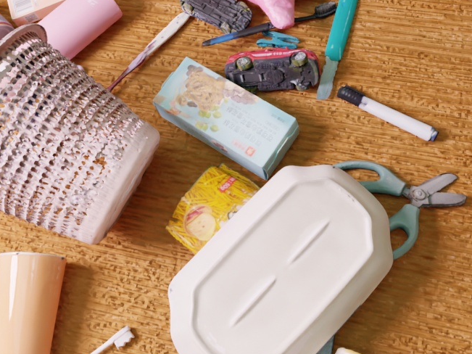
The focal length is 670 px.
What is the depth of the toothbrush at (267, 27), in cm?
87.5
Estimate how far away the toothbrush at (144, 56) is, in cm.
90.2
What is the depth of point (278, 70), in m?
0.820
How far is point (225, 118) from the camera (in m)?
0.799
